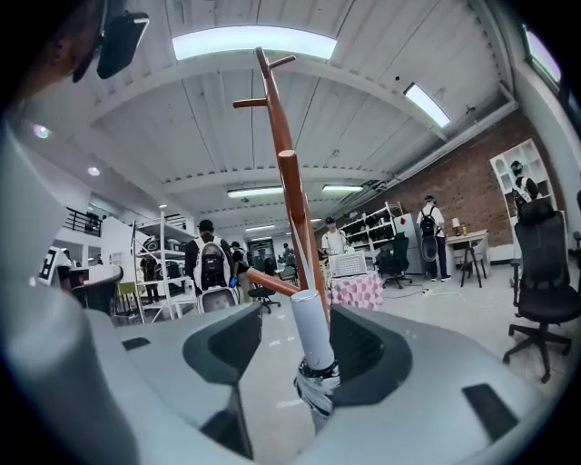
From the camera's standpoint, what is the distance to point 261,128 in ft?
5.561

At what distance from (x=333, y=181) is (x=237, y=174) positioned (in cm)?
255.3

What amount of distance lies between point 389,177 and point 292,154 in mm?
4914

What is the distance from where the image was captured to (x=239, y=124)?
1.535 metres

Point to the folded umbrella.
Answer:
(316, 338)

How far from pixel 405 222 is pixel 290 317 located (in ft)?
11.687

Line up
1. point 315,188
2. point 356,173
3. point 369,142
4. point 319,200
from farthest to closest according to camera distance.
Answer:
point 319,200
point 315,188
point 356,173
point 369,142

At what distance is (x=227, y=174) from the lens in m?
2.507

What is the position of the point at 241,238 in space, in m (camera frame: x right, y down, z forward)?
(-2.103, 0.067, 5.448)

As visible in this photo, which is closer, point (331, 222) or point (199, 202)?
point (331, 222)

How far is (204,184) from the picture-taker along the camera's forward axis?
2.421 meters

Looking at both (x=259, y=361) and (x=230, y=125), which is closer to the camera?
(x=259, y=361)

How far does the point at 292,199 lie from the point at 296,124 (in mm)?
2279

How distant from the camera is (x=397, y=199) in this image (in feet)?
11.680

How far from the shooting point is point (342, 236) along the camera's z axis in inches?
100.24

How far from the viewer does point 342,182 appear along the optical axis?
3762 mm

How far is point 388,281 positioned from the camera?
2.917m

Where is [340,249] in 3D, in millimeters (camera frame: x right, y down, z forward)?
(910, 234, 2479)
